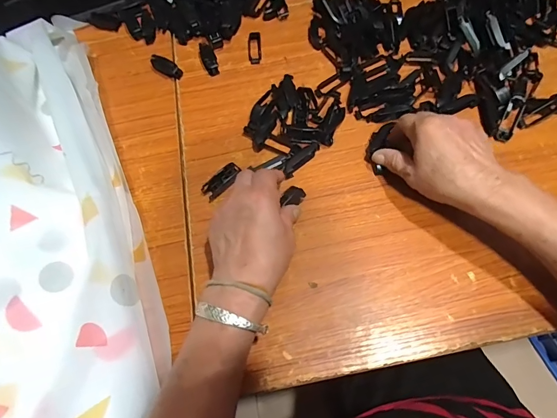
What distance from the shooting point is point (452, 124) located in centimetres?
34.1

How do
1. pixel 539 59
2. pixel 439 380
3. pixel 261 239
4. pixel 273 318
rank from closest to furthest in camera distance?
pixel 261 239 < pixel 273 318 < pixel 439 380 < pixel 539 59

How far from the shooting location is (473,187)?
313mm

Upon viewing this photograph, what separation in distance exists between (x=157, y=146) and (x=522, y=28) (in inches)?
19.41

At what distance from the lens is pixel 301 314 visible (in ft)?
1.170

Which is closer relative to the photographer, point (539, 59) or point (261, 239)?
point (261, 239)

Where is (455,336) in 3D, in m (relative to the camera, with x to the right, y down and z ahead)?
(0.165, 0.119, 0.337)

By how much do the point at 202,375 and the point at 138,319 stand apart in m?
0.115

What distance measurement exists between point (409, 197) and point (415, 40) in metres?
0.229

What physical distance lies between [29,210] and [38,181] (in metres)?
0.033

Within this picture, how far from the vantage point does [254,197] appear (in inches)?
12.57

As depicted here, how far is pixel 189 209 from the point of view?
16.17 inches

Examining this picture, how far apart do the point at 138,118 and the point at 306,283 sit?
0.990 ft

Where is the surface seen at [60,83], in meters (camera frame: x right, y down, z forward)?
(-0.271, -0.156, 0.451)

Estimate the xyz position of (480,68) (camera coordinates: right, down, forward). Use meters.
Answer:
(0.251, -0.174, 0.448)

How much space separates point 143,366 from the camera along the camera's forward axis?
33.4 cm

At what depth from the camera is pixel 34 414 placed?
32.0cm

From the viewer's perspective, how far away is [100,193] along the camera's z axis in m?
0.388

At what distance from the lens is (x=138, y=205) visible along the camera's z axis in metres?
0.416

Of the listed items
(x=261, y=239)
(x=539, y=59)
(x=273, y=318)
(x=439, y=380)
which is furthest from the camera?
(x=539, y=59)

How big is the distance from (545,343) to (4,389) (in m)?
1.003

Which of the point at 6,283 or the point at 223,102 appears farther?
the point at 223,102

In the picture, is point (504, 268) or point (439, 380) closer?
point (504, 268)
